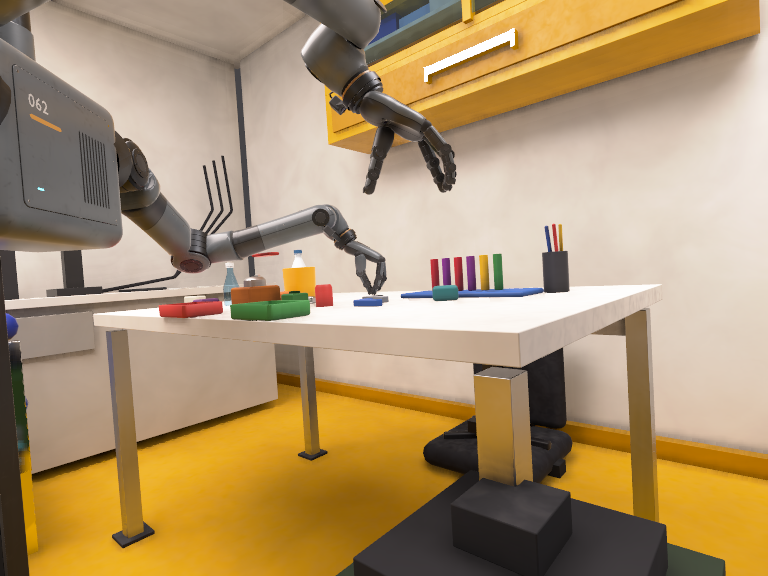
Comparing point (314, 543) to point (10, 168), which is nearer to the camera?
point (10, 168)

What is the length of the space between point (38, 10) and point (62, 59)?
0.29 metres

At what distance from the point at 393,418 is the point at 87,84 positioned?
2963 millimetres

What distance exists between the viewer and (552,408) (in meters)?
1.91

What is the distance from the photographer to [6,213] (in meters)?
0.51

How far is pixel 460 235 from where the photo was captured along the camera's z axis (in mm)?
2406

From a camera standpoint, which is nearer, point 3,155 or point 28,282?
point 3,155

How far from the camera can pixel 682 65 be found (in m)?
1.71

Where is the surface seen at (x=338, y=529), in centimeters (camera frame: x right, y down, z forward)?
(-15.0, 79.7, 144.6)

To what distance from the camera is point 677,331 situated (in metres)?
1.78

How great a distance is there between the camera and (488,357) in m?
0.51

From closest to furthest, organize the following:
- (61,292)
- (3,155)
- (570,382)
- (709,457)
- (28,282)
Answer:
1. (3,155)
2. (709,457)
3. (570,382)
4. (61,292)
5. (28,282)

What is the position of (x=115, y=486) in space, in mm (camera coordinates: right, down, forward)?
(-1144, 846, 1866)

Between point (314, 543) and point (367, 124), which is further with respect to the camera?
point (367, 124)

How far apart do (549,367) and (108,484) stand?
6.477ft

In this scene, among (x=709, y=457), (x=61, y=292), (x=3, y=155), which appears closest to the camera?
(x=3, y=155)

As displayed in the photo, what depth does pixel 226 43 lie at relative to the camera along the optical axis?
11.206 ft

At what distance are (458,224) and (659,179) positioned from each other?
95.3 cm

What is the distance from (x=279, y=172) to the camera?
3433mm

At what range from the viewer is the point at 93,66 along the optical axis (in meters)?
2.96

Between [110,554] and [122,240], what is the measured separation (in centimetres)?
226.4

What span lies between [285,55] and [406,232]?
178.0 centimetres

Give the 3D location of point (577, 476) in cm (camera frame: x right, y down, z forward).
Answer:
(75.2, 73.2, 170.1)
